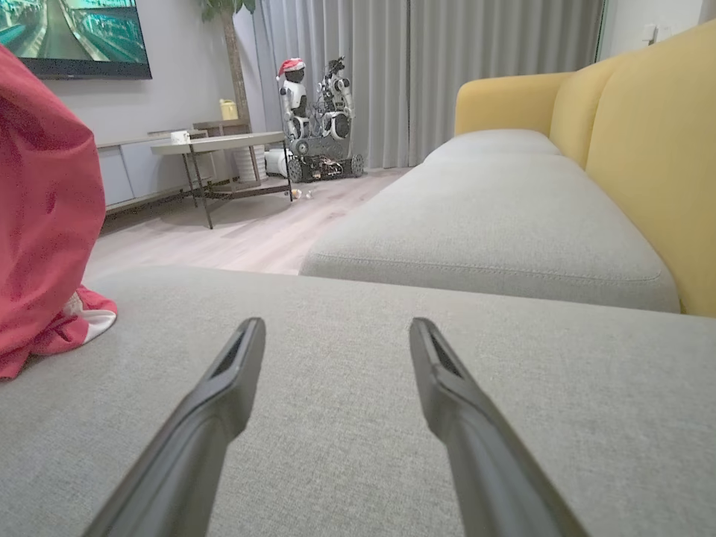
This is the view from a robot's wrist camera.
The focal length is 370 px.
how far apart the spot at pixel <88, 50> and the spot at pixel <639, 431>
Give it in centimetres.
Close to 298.9 cm.
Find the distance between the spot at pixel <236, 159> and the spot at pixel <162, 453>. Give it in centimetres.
It comes to 361.2 cm.
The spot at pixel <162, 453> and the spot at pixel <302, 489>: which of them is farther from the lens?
The spot at pixel <302, 489> sits farther back.
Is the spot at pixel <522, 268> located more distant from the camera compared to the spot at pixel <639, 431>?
Yes
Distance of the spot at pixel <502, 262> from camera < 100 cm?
Yes
